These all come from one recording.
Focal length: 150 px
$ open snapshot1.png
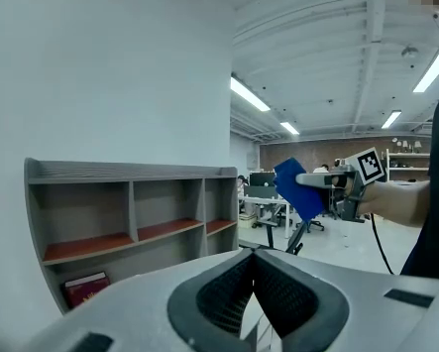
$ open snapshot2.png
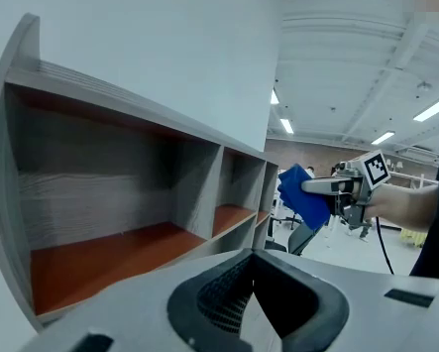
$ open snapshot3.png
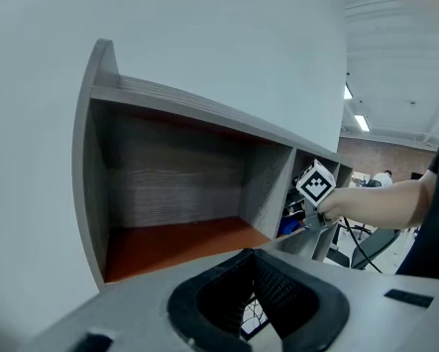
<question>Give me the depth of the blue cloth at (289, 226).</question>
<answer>About 35.1 centimetres.</answer>
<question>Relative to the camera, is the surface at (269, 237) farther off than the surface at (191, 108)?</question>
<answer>Yes.</answer>
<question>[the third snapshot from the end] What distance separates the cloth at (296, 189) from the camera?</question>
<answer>About 29.3 centimetres.</answer>
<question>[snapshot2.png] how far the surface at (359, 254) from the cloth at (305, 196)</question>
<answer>About 311.6 centimetres.</answer>
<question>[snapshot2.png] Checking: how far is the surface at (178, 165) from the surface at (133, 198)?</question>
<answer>About 12.7 centimetres.</answer>
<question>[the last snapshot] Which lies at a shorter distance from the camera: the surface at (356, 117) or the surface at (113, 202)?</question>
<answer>The surface at (113, 202).</answer>
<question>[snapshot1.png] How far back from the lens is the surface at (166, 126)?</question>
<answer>About 70.4 centimetres.</answer>
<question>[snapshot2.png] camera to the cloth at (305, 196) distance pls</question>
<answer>About 27.4 centimetres.</answer>
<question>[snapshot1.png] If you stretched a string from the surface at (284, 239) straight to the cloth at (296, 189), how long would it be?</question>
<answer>About 273.1 centimetres.</answer>
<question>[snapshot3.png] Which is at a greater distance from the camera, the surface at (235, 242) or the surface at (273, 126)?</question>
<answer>The surface at (273, 126).</answer>
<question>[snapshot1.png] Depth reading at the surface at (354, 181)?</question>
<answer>About 22.1 centimetres.</answer>
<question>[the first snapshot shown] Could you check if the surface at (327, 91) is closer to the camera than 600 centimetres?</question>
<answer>Yes.</answer>
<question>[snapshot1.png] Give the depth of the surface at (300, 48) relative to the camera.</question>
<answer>About 146.0 centimetres.</answer>
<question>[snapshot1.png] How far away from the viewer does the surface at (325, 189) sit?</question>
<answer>About 27.9 centimetres.</answer>
